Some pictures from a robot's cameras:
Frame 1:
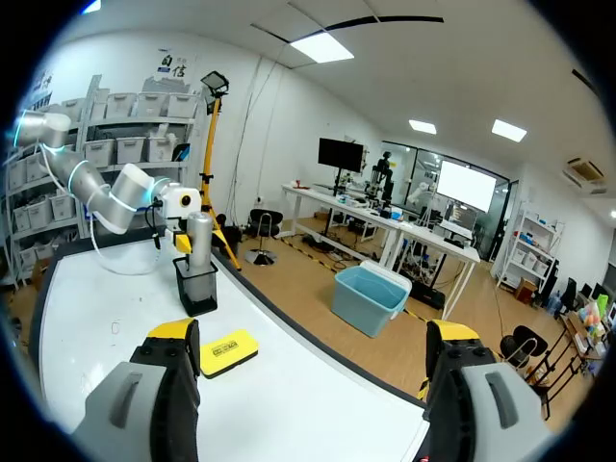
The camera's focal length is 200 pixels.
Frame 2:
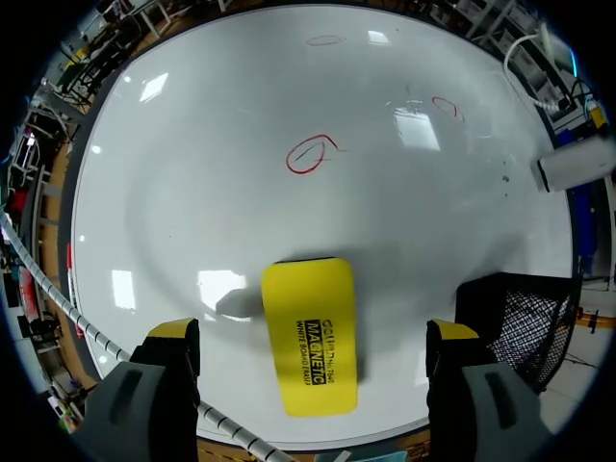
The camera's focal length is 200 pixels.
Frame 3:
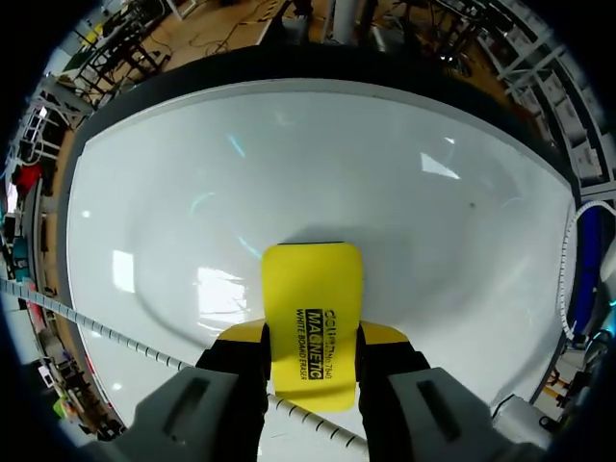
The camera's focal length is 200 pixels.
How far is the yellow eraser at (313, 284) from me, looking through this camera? approximately 0.09 meters
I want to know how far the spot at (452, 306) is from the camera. approximately 0.12 meters
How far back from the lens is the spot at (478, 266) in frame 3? approximately 0.12 meters
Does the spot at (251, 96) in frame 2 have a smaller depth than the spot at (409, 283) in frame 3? nope
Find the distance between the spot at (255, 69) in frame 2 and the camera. approximately 0.14 meters
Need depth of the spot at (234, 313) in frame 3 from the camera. approximately 0.12 meters
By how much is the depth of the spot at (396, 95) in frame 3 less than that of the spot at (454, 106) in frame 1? 2.07 meters
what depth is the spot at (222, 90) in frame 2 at approximately 0.14 meters
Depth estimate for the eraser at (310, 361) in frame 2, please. approximately 0.10 meters
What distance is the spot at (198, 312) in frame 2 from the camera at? approximately 0.13 meters
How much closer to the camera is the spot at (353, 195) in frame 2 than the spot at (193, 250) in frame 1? 0.18 meters
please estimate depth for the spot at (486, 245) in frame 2 approximately 0.13 meters
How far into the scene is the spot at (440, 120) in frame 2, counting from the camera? approximately 0.14 meters
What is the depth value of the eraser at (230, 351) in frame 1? approximately 0.26 meters
